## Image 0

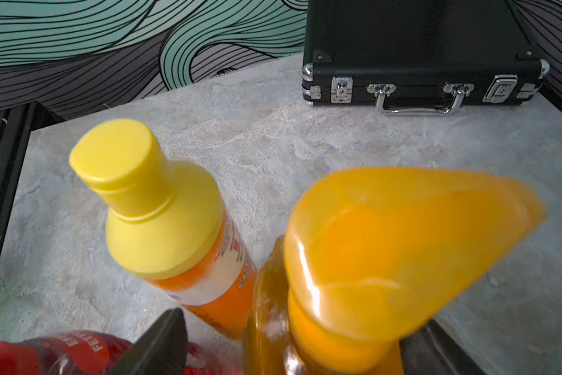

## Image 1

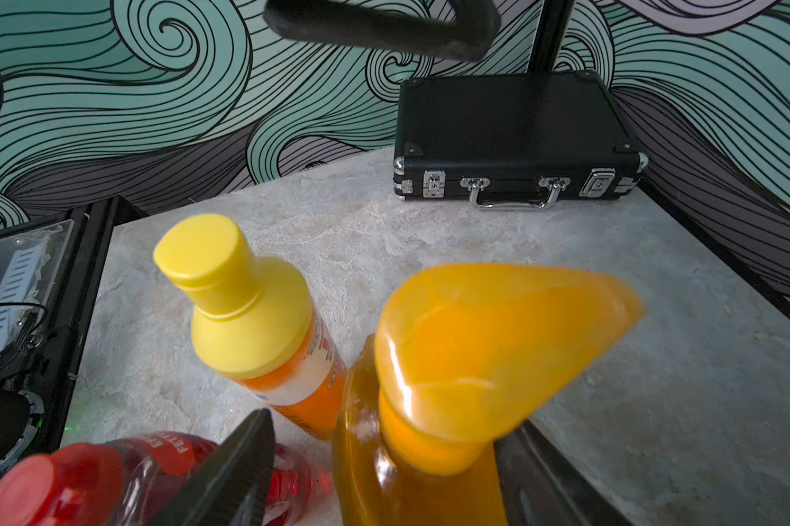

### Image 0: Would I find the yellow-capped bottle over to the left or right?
Left.

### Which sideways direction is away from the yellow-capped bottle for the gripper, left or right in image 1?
Right.

